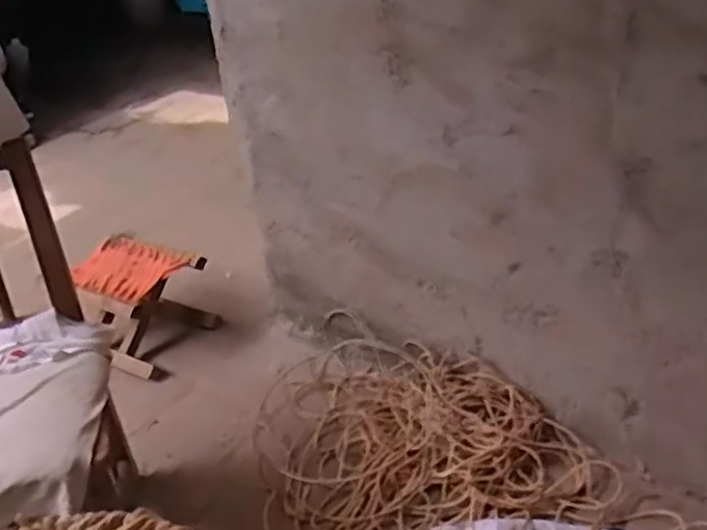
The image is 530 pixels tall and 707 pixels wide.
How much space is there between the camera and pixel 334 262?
4.702ft

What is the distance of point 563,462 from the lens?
1.190 meters

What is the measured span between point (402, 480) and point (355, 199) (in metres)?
0.483

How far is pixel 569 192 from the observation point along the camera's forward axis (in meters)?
0.995

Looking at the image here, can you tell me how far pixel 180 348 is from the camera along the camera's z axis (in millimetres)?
1618

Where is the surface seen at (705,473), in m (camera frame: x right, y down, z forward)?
(0.548, 0.325, 1.124)

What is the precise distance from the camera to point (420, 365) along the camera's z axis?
1339 mm

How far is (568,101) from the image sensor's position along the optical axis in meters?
0.928

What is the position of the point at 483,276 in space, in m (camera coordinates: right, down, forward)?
(0.215, 0.020, 1.187)

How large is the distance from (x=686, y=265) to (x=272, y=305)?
35.92 inches

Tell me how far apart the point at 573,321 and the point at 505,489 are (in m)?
0.290

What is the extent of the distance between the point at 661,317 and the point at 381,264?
503mm

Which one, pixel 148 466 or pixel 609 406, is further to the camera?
pixel 148 466

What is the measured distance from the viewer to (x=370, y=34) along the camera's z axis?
1.060 m

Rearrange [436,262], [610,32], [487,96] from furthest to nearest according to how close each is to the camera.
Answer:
[436,262]
[487,96]
[610,32]

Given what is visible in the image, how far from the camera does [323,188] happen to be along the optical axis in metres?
1.295

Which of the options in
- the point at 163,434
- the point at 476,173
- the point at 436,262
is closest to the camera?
the point at 476,173

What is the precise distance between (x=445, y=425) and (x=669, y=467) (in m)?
0.361

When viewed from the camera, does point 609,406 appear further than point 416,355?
No

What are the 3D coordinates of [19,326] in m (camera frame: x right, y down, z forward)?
(-0.491, 0.091, 1.060)

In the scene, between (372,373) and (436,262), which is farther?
(372,373)

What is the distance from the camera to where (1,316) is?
1082 millimetres

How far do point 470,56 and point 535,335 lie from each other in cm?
46.3
